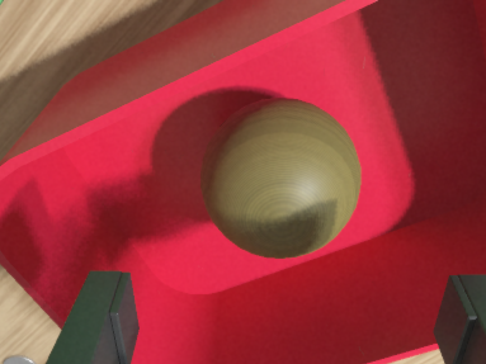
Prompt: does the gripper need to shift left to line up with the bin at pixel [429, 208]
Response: no

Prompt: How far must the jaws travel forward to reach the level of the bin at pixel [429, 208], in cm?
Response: about 11.6 cm

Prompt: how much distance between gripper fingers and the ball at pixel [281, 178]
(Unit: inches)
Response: about 2.2 in

